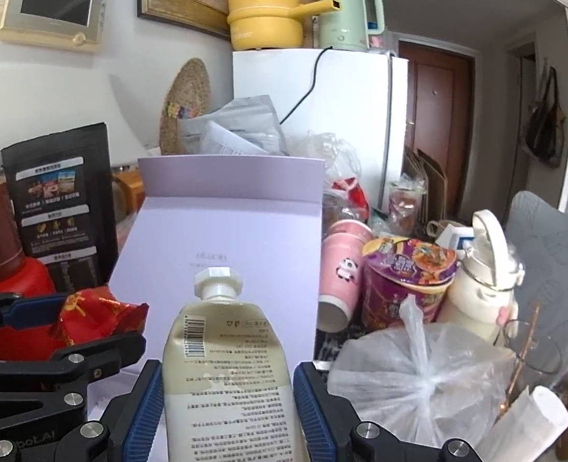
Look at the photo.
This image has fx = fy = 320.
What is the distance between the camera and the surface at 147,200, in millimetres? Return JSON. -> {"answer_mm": 382}
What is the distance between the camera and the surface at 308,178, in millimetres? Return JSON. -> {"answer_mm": 360}
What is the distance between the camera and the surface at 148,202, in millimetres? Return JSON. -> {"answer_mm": 379}
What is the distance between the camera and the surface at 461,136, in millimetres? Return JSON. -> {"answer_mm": 3168}
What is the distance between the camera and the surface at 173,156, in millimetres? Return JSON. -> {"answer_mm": 354}
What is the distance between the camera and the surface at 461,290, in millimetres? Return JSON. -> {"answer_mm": 347}
